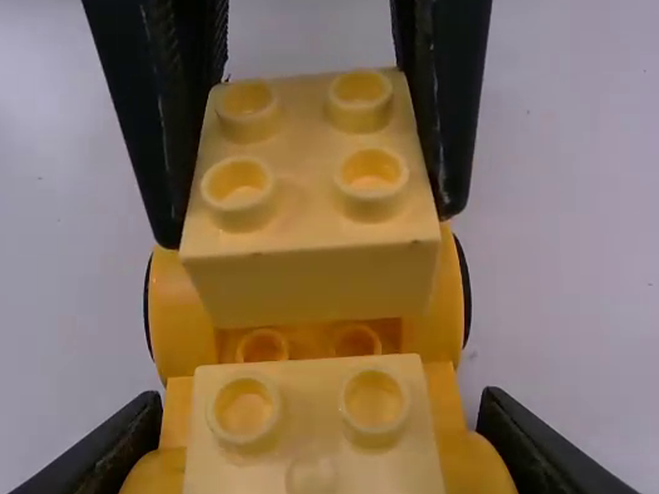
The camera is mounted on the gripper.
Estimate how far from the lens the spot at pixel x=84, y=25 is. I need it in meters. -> The camera is 0.192 meters from the spot at pixel x=84, y=25.
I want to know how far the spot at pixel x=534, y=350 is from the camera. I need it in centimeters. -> It's roughly 11.1 centimeters from the lens.
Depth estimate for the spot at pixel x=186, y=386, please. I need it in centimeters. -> It's about 8.4 centimeters away.
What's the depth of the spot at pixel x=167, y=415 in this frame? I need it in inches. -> Close to 3.1 inches.
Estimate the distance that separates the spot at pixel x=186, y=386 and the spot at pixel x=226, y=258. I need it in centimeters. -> Straight line: 3.4 centimeters.
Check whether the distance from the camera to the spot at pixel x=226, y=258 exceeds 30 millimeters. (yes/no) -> Yes
